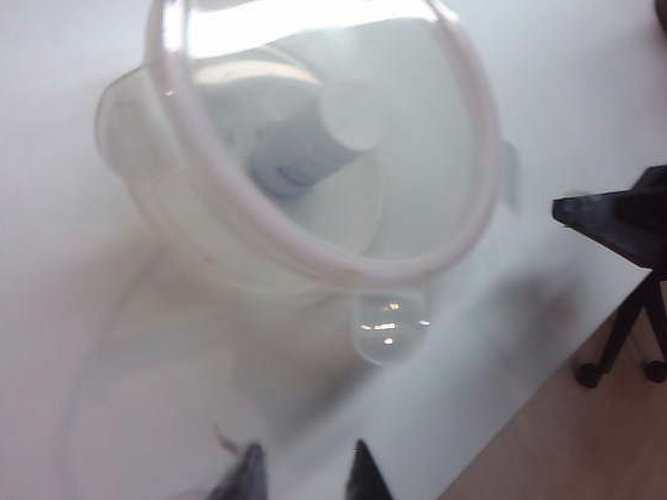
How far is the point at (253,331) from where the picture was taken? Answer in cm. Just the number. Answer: 25.2
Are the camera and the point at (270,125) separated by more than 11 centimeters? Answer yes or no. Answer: Yes
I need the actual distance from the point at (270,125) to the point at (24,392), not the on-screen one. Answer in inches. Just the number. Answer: 6.3
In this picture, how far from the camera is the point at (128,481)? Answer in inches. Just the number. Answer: 8.3
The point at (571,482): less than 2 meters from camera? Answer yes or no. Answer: Yes
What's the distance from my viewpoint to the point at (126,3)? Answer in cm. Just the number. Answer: 25.7
